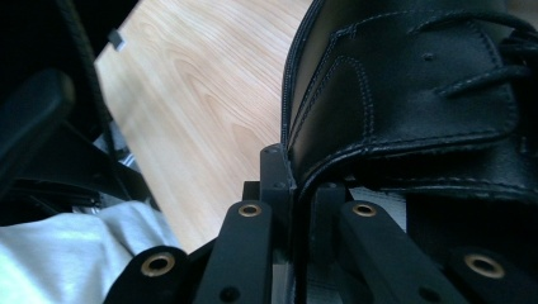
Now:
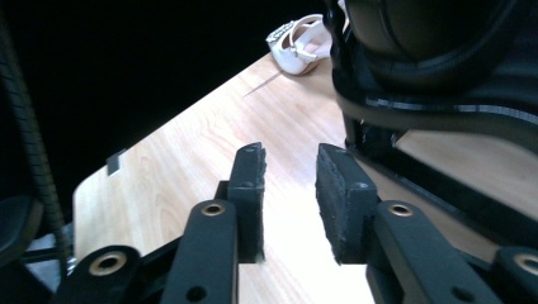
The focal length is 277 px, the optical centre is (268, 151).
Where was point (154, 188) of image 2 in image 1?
[161, 46]
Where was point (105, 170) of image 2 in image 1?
[111, 47]
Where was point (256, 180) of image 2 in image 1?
on the gripper
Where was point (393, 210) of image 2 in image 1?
on the gripper
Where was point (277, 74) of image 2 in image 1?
out of view
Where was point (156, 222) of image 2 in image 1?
[173, 71]
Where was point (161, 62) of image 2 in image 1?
out of view
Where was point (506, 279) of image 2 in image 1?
on the gripper
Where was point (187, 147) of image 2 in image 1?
[181, 0]
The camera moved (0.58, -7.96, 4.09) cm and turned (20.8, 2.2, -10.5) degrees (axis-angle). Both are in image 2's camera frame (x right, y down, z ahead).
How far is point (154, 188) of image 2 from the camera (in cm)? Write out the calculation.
Same point in image 1: (161, 46)
Lens distortion: small
Corrected for the turn = (161, 46) rotated by (-20.8, -2.2, 10.5) degrees = (168, 133)
Disparity in y = 133 − 188 = -55 px
Pixels from centre = 133 − 151 = -18 px
Depth = (focal length × move down − pixels from centre × move ahead) / disparity = (277 × (-7.96) − (-18) × 4.09) / (-55) = (-2204.92 − (-73.62)) / (-55) = -2131.3 / (-55) = 38.8 cm
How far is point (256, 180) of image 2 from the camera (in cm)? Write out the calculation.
Same point in image 1: it moves with the camera, so can't triangulate
Depth by eye ≈ 8.0 cm
